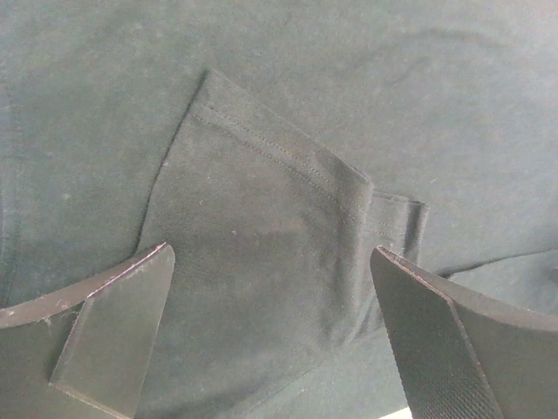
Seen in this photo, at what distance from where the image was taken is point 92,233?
5.44 inches

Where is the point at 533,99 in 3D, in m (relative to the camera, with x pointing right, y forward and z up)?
(0.187, 0.242, 0.081)

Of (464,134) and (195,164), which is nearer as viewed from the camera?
(195,164)

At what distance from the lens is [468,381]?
74mm

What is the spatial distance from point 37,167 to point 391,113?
0.560 feet

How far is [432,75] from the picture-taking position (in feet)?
0.64

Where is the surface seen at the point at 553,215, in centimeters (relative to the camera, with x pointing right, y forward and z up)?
(25.1, 30.1, -0.2)

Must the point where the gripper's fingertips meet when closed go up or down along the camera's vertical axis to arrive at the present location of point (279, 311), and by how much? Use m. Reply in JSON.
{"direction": "down", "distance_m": 0.037}

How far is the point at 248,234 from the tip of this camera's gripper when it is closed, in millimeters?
24

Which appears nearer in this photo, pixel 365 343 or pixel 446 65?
pixel 446 65

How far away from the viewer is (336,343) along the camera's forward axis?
0.22m

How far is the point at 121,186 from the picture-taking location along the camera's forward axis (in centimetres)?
13.8

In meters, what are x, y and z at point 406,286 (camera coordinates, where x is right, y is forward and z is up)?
(0.043, 0.109, -0.024)

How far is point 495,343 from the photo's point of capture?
0.214ft

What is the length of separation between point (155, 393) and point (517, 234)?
297 millimetres

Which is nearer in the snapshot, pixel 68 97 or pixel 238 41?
pixel 68 97

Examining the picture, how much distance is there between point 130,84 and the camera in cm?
13.0

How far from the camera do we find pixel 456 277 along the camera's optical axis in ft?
0.84

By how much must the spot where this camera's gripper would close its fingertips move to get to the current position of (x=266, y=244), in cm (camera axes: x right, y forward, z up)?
(-0.2, 2.7, 0.1)

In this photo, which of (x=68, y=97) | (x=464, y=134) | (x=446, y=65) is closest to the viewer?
(x=68, y=97)

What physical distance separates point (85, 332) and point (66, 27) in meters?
0.10

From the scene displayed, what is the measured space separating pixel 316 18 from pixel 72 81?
10.6 cm

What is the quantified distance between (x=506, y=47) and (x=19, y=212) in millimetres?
280

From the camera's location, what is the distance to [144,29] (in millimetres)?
127

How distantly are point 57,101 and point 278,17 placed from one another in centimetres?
9.5

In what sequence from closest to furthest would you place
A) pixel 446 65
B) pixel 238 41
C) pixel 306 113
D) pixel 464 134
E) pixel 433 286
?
pixel 433 286 → pixel 238 41 → pixel 306 113 → pixel 446 65 → pixel 464 134

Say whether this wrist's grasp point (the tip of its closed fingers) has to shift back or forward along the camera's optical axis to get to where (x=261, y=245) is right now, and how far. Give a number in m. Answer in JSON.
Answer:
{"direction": "forward", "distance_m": 0.026}
